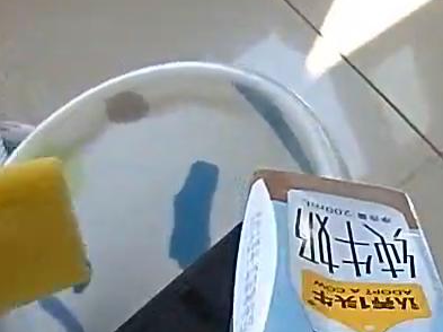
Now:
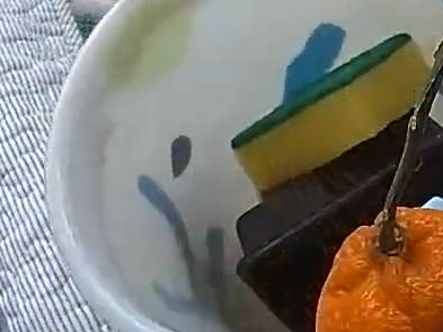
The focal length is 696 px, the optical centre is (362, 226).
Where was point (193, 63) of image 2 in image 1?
[85, 197]
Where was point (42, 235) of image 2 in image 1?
out of view
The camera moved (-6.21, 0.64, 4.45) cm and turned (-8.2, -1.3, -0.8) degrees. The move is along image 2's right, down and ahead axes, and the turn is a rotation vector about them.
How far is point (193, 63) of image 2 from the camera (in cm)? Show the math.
Same point in image 1: (85, 197)
Lens distortion: too large to triangulate
Estimated depth: about 30.0 cm
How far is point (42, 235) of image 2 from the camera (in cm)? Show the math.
Same point in image 1: out of view, so can't triangulate
Estimated depth: about 28.6 cm
